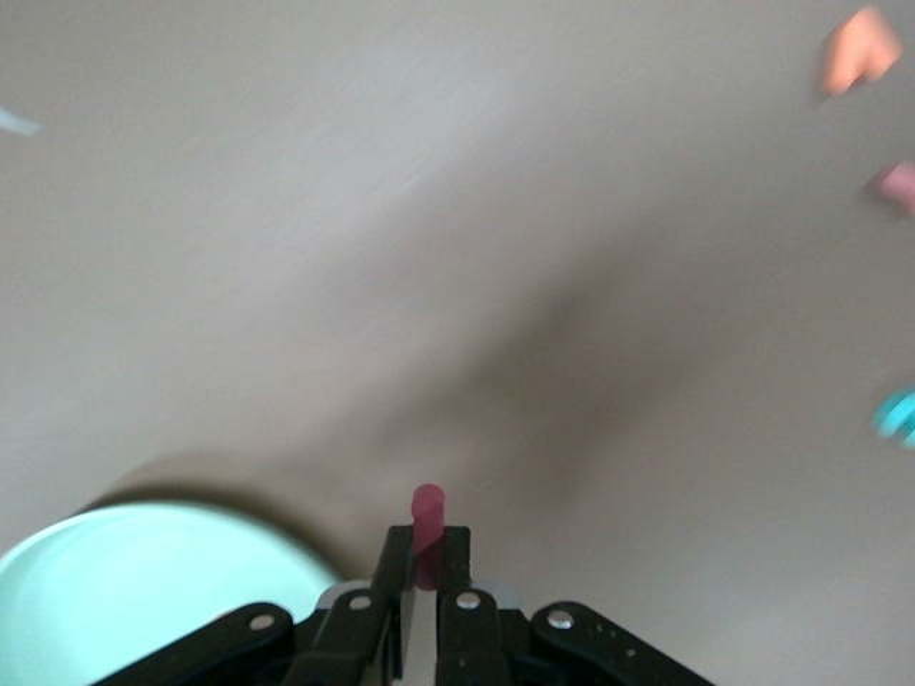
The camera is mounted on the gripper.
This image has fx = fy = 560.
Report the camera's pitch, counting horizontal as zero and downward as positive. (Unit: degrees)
76°

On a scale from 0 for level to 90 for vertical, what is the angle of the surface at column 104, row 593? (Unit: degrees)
1°

